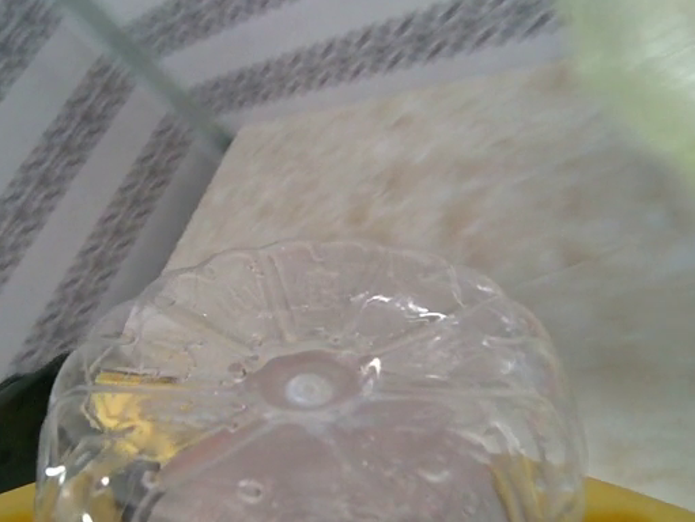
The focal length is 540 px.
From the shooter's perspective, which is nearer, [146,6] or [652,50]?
[652,50]

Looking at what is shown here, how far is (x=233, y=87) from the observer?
2.759 ft

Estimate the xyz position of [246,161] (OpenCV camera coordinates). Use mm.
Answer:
(-163, -161, 862)

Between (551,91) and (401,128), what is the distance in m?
0.180

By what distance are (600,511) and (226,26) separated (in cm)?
77.6

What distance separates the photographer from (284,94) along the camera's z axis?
813 mm

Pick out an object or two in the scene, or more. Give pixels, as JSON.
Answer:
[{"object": "bottle", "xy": [312, 450]}]

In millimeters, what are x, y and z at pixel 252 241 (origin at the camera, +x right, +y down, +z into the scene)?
(-132, -27, 735)

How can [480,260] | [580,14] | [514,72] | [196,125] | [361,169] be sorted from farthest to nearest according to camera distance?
[196,125], [361,169], [514,72], [480,260], [580,14]

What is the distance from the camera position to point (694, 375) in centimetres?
36.5

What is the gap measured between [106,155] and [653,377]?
30.58 inches

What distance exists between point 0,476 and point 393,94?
64.5 cm

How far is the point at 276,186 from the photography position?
0.773 metres

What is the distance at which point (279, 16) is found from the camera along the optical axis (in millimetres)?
686

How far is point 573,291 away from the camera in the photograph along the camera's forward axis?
1.456 feet

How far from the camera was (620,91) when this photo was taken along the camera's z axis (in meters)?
0.217

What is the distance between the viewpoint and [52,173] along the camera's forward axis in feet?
2.487

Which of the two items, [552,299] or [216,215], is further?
[216,215]
